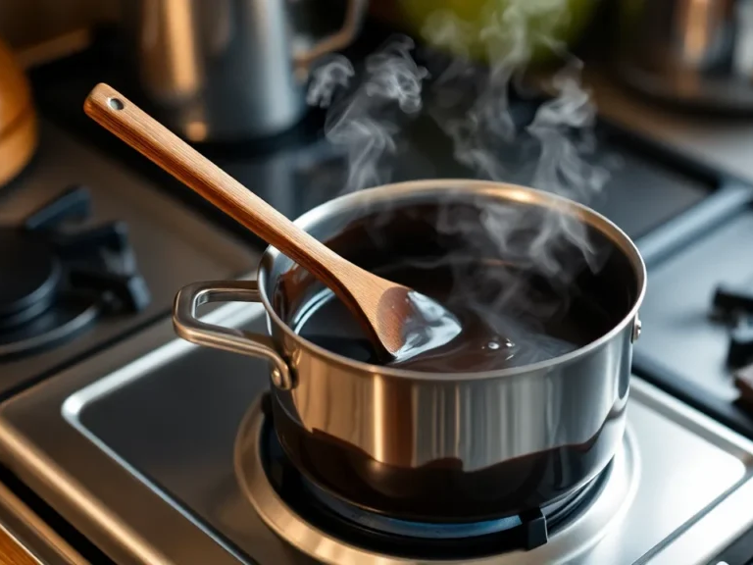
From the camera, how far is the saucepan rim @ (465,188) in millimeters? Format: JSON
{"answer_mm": 886}

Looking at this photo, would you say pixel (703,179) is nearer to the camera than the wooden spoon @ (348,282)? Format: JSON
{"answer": false}

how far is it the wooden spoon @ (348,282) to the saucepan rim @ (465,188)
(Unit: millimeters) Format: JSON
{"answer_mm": 88}

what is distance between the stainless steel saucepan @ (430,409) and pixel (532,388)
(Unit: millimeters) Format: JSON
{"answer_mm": 45}

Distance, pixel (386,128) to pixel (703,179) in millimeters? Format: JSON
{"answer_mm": 208}

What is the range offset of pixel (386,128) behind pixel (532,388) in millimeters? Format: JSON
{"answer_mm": 404}

